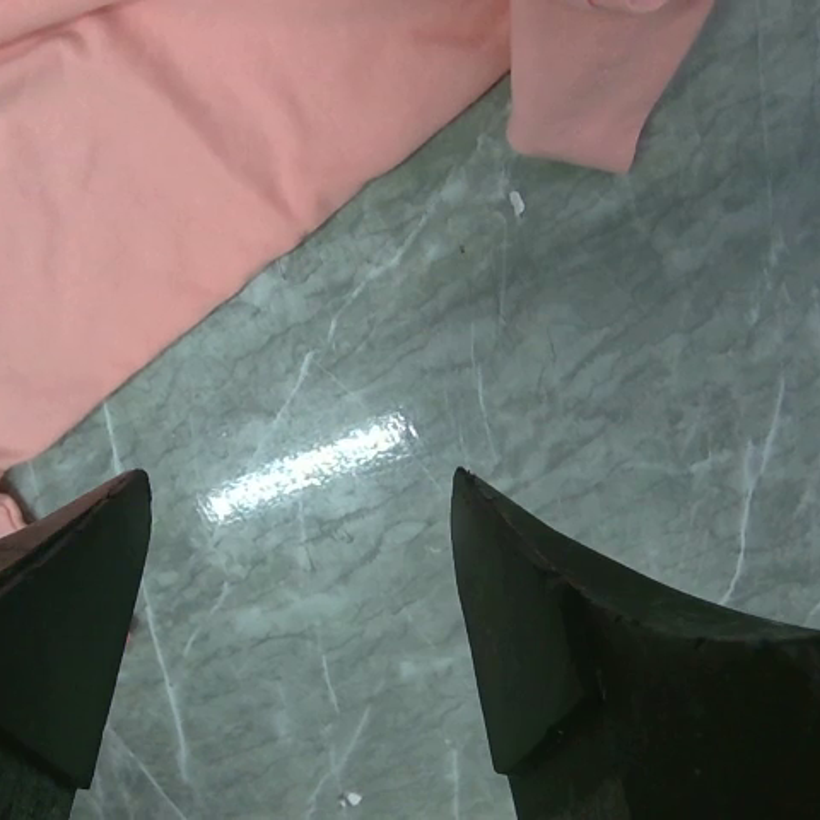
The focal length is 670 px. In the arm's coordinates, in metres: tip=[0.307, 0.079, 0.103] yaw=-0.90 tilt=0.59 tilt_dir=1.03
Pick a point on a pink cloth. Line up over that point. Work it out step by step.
Pink cloth: at (28, 187)
Going straight down, the gripper lands at: (368, 375)
Offset right in the image ≈ -0.123 m
Offset up in the image ≈ 0.063 m
Image right, in the arm's axes = (cos(yaw), sin(yaw)) = (cos(-0.90), sin(-0.90)) = (0.622, -0.783)
Image up, in the arm's axes = (-sin(yaw), cos(yaw)) = (0.783, 0.622)
Move = offset right * image right + offset up * image up = -0.123 * (0.622, -0.783) + 0.063 * (0.783, 0.622) = (-0.027, 0.135) m
New position = tip + move = (0.307, 0.079) + (-0.027, 0.135) = (0.280, 0.214) m
Length of the move = sqrt((-0.027)^2 + 0.135^2) = 0.138 m
Lined up before the move (within 0.02 m)? 0.138 >= 0.02, so no
